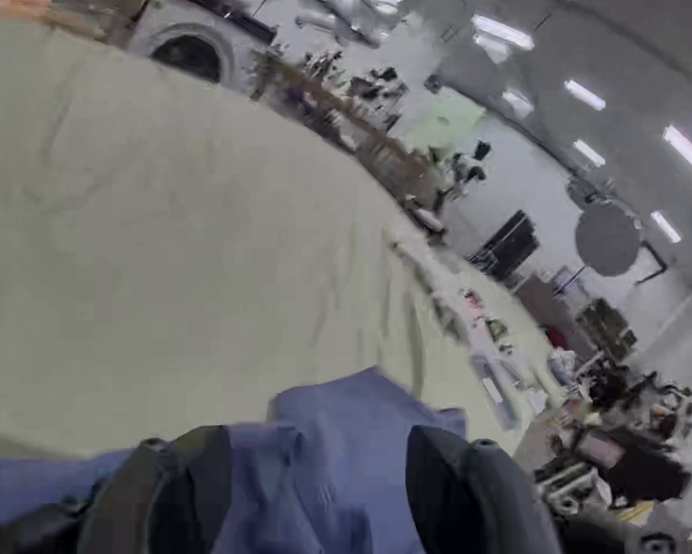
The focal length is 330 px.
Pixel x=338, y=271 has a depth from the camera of eighteen inches.
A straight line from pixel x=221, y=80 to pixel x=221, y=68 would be two inches long.
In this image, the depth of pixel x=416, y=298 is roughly twenty-three inches.
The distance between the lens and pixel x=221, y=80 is fifty inches.
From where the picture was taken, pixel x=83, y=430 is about five inches away.
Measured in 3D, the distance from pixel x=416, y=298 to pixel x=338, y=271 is eight inches.
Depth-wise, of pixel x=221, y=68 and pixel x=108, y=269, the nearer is pixel x=108, y=269.
